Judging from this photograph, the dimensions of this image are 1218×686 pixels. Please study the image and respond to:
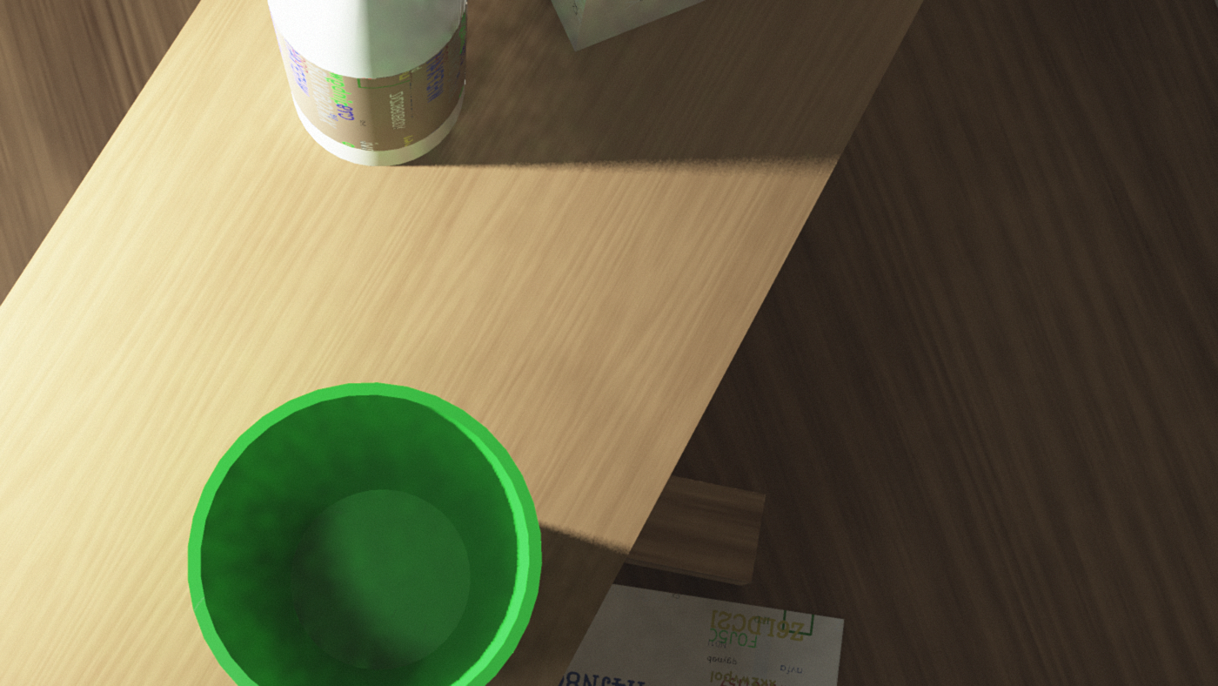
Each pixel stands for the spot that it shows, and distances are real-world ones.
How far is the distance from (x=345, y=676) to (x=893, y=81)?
670 millimetres

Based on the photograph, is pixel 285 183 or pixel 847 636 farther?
pixel 847 636

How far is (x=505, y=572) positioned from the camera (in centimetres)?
41.2

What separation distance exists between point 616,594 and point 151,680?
47.2 centimetres

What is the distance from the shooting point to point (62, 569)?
463 millimetres

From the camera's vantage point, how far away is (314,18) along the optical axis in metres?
0.404

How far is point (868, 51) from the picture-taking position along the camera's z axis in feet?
1.703

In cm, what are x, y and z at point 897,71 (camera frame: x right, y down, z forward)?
(17.8, -16.8, 101.1)

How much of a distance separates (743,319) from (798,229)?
0.111 feet

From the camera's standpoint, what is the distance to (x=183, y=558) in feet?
1.531

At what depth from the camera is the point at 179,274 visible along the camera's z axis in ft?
1.585

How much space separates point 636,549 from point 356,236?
1.467ft

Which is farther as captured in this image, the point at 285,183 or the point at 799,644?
the point at 799,644

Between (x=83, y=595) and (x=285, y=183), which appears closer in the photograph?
(x=83, y=595)

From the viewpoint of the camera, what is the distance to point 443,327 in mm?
488

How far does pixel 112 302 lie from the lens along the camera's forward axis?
479 mm

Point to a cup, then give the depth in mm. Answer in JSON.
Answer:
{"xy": [364, 545], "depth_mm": 469}

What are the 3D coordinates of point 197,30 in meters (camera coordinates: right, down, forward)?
(-0.126, -0.095, 0.499)
